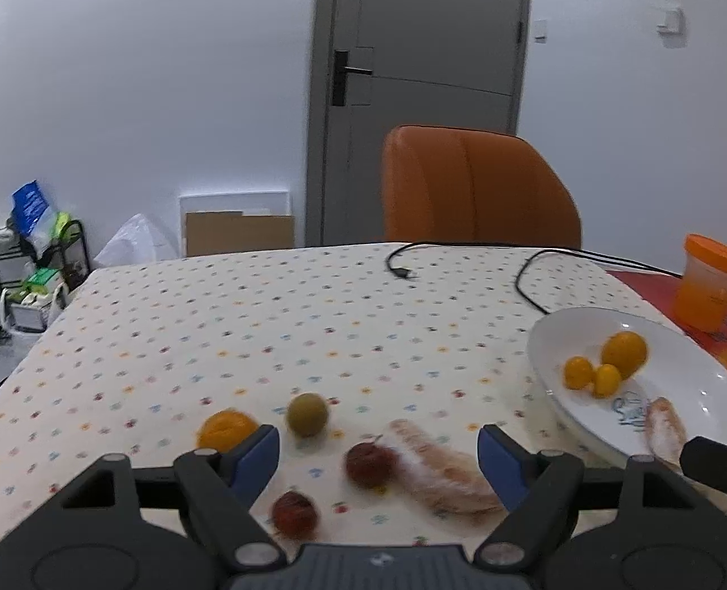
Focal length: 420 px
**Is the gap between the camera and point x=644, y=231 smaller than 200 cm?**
yes

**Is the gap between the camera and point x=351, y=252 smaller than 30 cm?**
no

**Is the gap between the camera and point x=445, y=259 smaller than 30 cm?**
no

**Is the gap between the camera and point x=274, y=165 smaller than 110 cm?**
no

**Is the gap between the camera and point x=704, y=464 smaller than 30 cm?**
yes

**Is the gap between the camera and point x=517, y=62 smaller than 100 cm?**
no

